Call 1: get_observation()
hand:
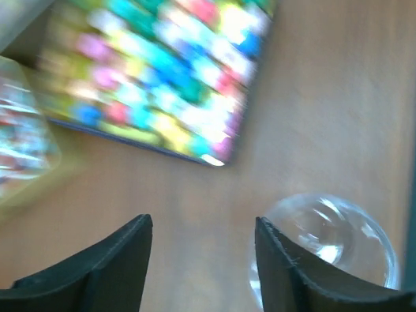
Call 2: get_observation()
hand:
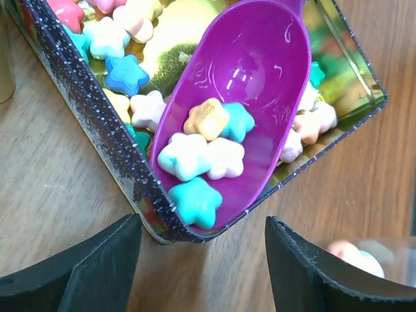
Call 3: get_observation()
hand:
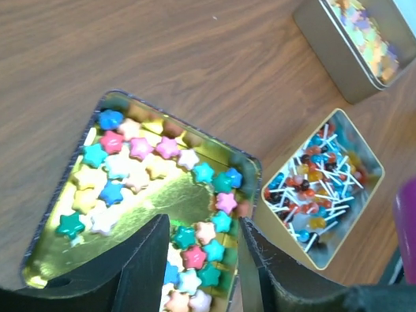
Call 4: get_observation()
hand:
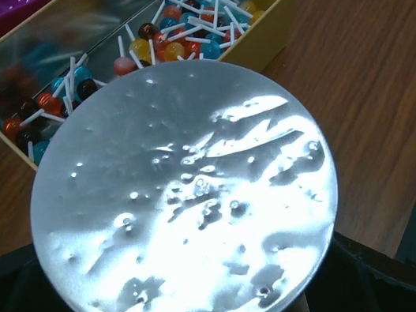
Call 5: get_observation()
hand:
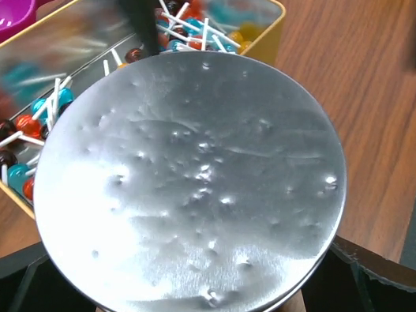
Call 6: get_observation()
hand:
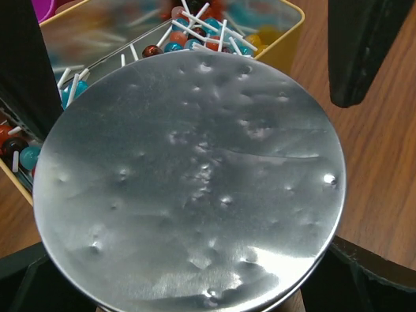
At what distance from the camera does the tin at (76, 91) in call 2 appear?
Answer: 0.143 meters
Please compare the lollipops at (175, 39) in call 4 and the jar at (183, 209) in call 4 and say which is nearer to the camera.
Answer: the jar
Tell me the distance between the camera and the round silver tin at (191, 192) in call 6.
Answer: 0.078 meters
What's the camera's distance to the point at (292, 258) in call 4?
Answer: 0.071 meters
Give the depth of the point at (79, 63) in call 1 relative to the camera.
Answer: 0.303 meters
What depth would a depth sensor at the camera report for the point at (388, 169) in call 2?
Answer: 0.265 meters
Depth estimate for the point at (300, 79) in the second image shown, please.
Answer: 0.160 meters
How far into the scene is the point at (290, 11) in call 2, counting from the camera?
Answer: 0.158 meters
